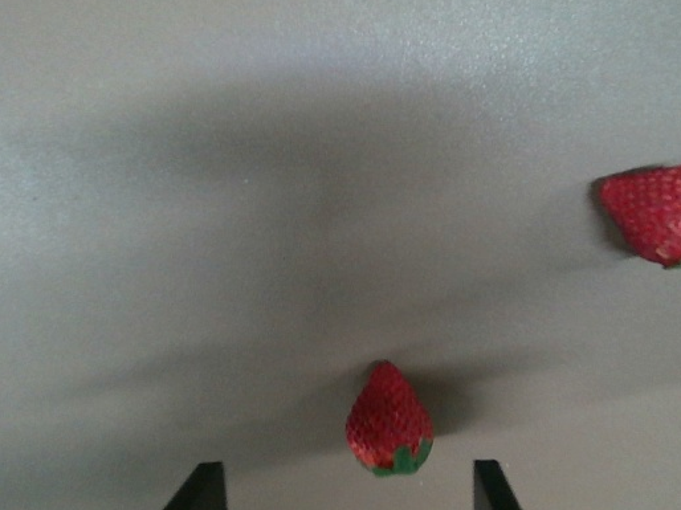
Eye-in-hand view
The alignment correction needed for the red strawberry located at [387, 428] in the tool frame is 12 mm right and 11 mm up.
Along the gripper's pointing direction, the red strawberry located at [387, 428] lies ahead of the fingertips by 14 mm.
